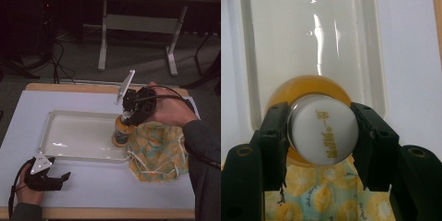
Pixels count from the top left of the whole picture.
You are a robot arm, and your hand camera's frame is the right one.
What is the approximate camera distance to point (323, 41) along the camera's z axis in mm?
324

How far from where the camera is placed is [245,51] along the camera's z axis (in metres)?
0.263

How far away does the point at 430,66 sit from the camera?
0.392 meters

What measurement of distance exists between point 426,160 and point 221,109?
11.04 inches

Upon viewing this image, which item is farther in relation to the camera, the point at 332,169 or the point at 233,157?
the point at 332,169

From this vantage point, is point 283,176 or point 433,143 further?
point 433,143

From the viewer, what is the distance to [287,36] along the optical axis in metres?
0.305

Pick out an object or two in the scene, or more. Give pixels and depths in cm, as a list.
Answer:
- cap [323,134]: 8.9 cm

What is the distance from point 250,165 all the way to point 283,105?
0.047m

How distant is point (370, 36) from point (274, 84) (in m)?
0.171

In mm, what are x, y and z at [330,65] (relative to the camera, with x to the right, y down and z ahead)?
(-3, -72, 326)

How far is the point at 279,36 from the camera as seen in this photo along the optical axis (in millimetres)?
301

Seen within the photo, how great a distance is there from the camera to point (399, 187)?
0.252ft

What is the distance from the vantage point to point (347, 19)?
0.338 m

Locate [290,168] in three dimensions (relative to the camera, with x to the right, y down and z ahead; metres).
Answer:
(-0.047, 0.066, 0.225)

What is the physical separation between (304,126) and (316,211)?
272mm

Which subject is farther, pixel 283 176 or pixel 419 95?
pixel 419 95

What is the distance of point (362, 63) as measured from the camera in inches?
13.54
